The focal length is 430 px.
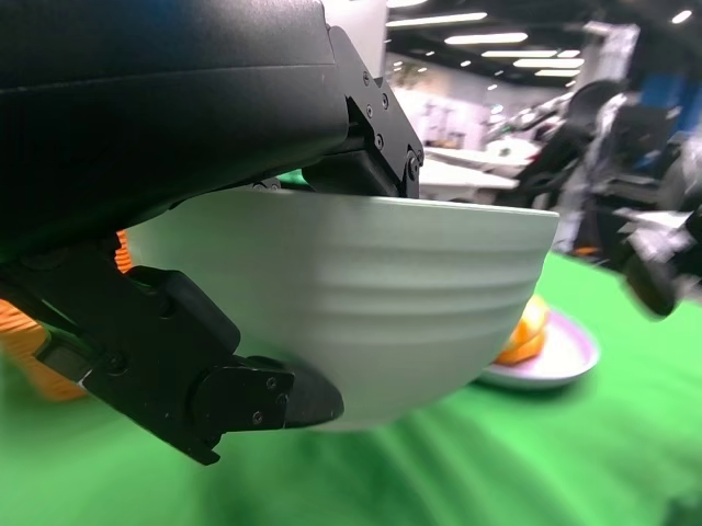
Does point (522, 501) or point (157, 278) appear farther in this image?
point (522, 501)

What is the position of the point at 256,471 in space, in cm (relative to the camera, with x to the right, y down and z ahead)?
(-6.5, 13.2, 27.1)

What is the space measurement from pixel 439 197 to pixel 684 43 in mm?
4812

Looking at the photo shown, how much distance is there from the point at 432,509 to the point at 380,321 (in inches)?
8.52

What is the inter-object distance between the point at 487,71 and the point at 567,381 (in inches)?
214.44

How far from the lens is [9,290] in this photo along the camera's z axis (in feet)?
0.181

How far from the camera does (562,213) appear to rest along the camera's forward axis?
2953 mm

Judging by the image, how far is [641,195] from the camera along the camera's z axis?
3353mm

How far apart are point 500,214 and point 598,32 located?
3.133 m

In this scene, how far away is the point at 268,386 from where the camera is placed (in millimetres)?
85

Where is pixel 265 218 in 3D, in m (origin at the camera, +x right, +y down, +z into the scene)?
(-0.020, -0.010, 0.091)

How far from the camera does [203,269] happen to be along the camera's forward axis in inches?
3.98

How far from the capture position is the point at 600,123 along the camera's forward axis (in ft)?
6.438

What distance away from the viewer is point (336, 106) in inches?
2.81

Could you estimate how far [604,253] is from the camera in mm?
3135

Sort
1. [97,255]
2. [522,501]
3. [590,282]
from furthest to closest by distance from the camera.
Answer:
[590,282], [522,501], [97,255]

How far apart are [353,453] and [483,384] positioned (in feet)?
0.516

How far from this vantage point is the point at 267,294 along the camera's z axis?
9.9cm

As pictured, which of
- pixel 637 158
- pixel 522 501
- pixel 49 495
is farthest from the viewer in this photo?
pixel 637 158

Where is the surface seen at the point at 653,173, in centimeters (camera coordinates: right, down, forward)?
(241.0, -73.8, 347.9)

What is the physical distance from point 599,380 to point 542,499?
7.66 inches

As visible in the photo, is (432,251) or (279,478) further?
(279,478)

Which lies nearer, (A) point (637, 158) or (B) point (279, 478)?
(B) point (279, 478)
